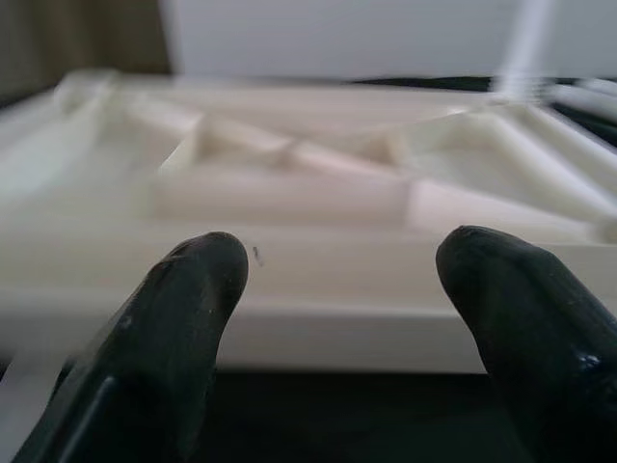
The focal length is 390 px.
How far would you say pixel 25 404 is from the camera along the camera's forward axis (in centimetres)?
16.1

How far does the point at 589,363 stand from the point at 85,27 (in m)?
1.101

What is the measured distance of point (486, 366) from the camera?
82 mm

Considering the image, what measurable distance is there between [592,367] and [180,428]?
2.55 inches

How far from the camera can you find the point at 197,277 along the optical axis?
0.247 feet

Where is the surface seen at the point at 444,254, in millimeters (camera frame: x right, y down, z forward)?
(34, 6, 99)

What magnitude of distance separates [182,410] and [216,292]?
0.076ft

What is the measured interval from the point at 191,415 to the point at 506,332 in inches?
2.35

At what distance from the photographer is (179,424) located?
2.56 inches

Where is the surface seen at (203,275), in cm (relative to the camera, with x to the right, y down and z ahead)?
(-2.1, 0.9, 7.8)

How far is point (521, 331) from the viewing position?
0.228 ft

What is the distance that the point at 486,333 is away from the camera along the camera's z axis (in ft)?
0.267

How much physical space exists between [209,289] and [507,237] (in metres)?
0.063

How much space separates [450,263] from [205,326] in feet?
0.193

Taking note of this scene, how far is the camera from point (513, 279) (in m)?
0.073

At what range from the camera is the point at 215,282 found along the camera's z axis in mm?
82

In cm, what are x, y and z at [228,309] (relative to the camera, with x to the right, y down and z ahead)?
(-1.9, 1.8, 8.9)

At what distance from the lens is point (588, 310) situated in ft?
0.204
